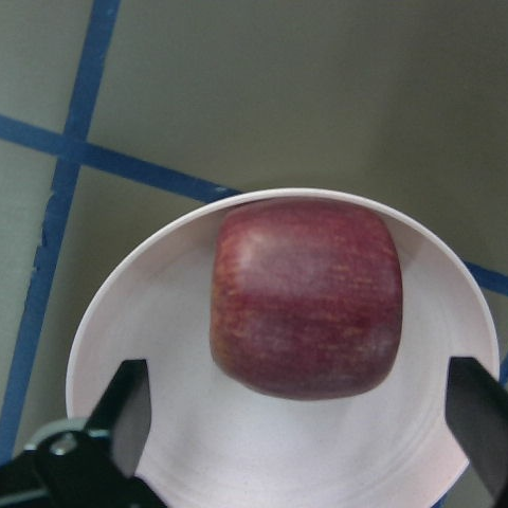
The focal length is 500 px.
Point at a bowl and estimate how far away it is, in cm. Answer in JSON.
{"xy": [229, 445], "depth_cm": 25.7}
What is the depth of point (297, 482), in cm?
26.7
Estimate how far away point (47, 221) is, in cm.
22.0
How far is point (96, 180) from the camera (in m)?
0.216
